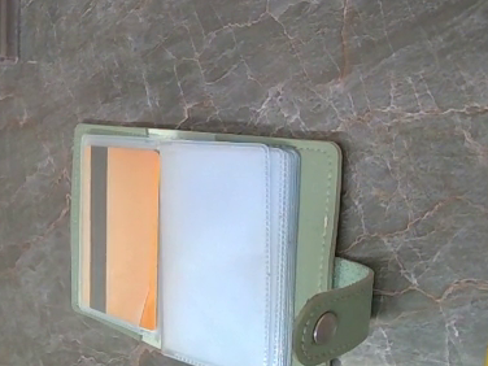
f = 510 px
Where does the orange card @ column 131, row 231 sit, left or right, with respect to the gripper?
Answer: left
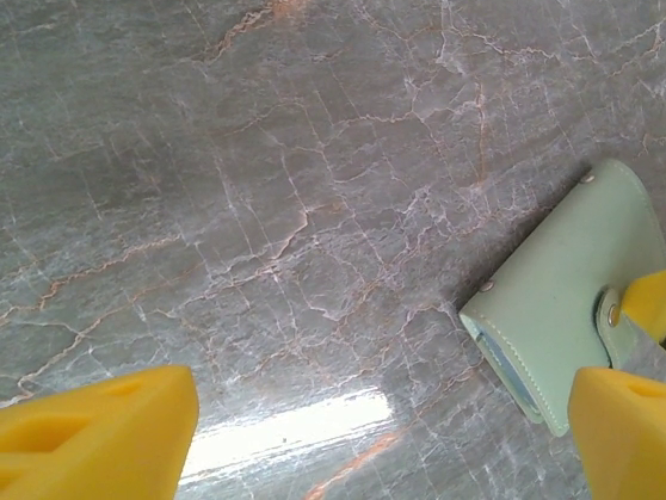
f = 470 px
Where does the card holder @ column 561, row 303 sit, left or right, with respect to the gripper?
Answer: right
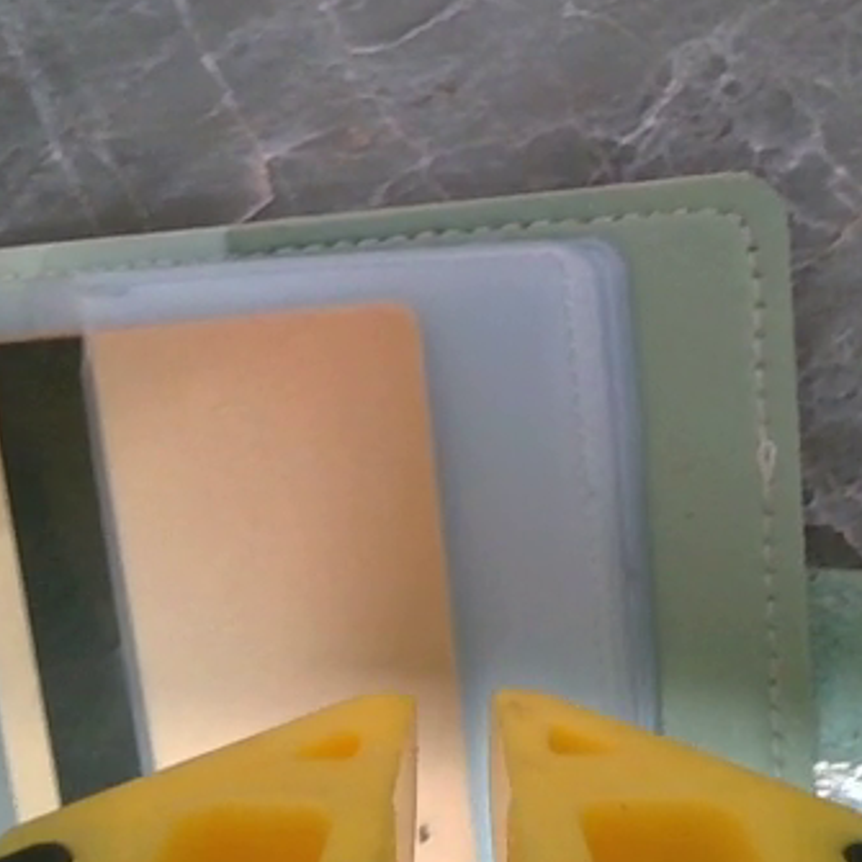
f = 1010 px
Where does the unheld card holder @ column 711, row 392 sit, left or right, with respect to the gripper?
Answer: right
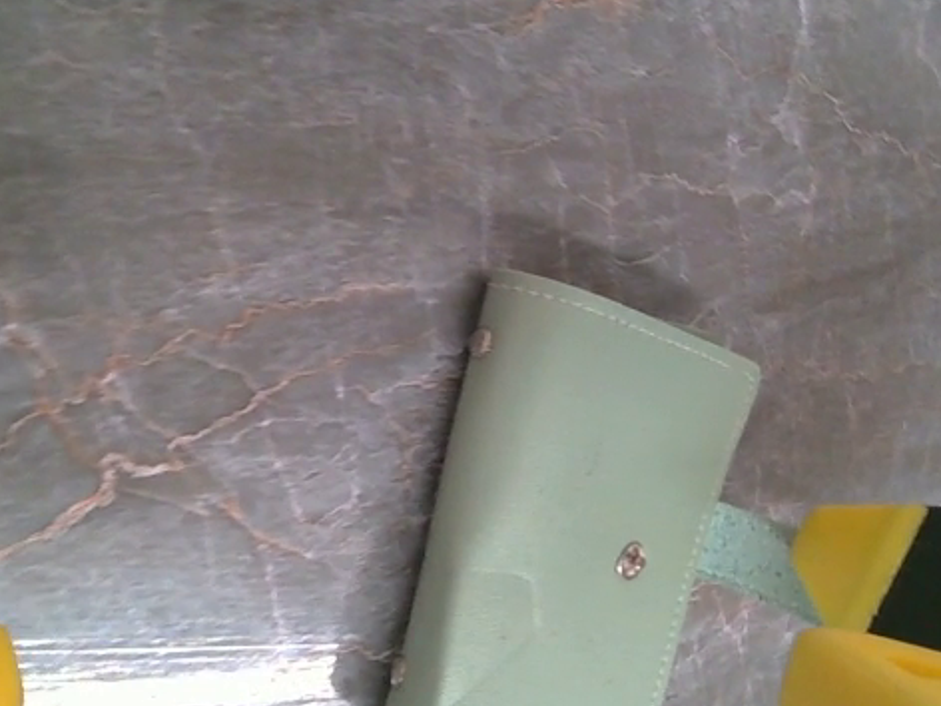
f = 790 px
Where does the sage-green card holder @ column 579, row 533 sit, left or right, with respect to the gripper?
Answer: right
